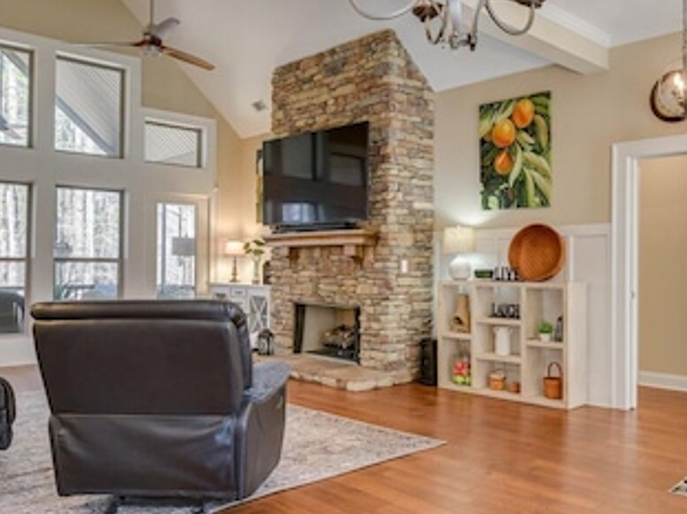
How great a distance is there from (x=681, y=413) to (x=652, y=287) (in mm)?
1556

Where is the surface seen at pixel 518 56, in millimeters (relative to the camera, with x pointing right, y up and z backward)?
(1545, 1766, -5657)

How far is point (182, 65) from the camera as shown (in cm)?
873

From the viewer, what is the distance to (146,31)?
575 cm

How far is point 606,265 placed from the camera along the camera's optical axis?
5.25 m

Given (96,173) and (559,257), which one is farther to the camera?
(96,173)

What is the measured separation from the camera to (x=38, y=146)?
763 centimetres

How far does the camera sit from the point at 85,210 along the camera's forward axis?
8104 mm

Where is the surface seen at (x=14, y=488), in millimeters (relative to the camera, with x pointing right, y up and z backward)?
(-1655, -1175, -3464)

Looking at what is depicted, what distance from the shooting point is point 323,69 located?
7.03m

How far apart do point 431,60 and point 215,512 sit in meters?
4.62

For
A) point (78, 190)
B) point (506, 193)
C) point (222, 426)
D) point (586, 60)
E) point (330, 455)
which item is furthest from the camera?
point (78, 190)

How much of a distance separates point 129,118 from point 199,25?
1471 millimetres

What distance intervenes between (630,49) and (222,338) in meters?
4.11

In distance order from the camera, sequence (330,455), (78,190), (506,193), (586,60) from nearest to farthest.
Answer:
(330,455) < (586,60) < (506,193) < (78,190)

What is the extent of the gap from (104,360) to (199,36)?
6008 millimetres

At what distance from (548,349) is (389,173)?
7.22 ft

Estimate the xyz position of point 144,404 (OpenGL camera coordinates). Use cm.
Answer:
(-87, -66, -299)

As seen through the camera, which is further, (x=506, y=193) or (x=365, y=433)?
(x=506, y=193)

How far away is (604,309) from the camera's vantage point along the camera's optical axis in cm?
528

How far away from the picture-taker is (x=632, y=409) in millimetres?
5200

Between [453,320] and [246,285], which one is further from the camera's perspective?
[246,285]

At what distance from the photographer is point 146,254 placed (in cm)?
845
